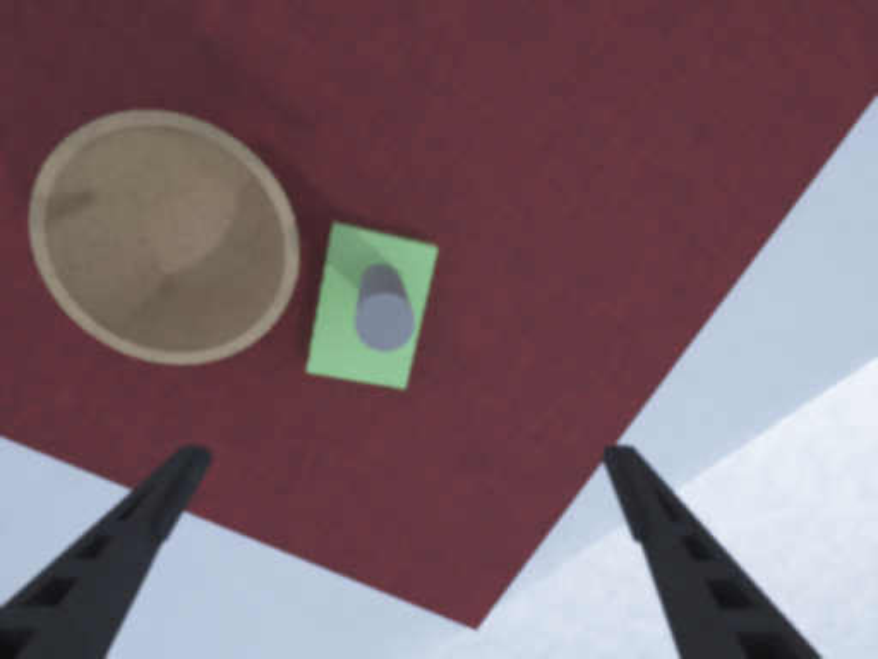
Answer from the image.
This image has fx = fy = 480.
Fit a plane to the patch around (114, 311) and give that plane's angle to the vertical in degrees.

14 deg

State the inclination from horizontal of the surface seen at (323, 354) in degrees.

0 deg

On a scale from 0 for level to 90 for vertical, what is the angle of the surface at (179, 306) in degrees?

59 deg

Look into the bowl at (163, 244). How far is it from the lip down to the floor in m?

0.038 metres

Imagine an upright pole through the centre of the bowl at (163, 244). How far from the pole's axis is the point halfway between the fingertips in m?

0.087 metres

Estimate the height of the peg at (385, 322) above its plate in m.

0.069 metres

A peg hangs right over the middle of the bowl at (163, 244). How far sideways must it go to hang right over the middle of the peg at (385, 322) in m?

0.076 metres

